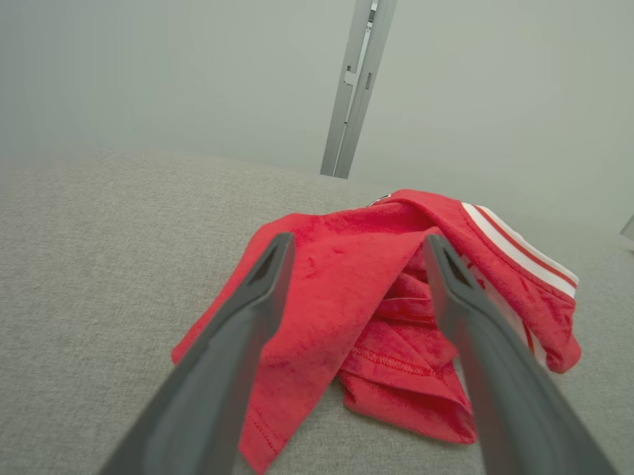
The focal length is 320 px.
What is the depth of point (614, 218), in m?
1.017
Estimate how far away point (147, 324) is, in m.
0.209
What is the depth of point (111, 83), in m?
0.661
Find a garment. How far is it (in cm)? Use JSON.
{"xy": [350, 290], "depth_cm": 18.8}
